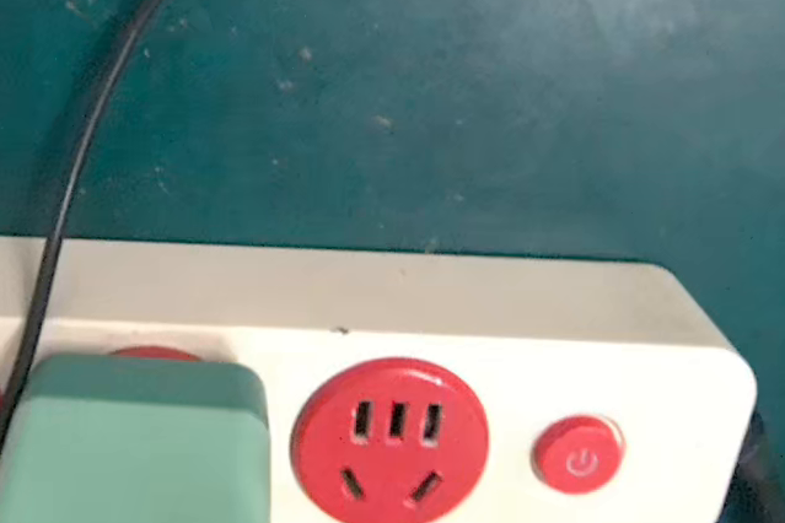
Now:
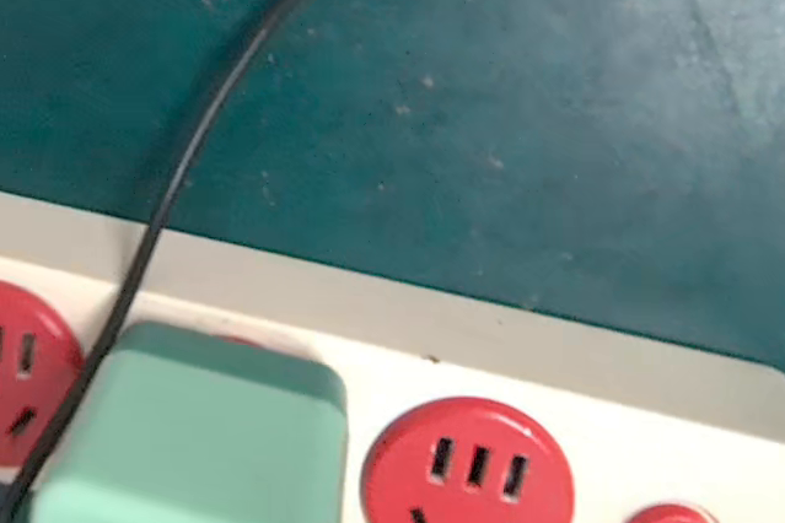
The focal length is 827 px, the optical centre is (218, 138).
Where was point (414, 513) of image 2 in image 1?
[344, 473]
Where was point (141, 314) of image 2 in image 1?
[51, 346]
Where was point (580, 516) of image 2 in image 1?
[495, 445]
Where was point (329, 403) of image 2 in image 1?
[247, 410]
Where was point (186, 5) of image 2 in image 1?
[49, 13]
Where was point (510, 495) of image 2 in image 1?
[429, 440]
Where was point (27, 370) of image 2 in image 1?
out of view
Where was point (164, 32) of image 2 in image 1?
[30, 44]
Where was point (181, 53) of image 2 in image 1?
[52, 62]
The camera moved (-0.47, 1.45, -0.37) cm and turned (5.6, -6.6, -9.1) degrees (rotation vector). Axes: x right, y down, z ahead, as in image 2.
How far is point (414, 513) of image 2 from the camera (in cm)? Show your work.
Same point in image 1: (344, 473)
Lens distortion: small, but non-square pixels can throw off triangulation
Estimated depth ≈ 14.8 cm
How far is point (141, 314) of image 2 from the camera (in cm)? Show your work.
Same point in image 1: (51, 346)
Lens distortion: small, but non-square pixels can throw off triangulation
Estimated depth ≈ 15.0 cm
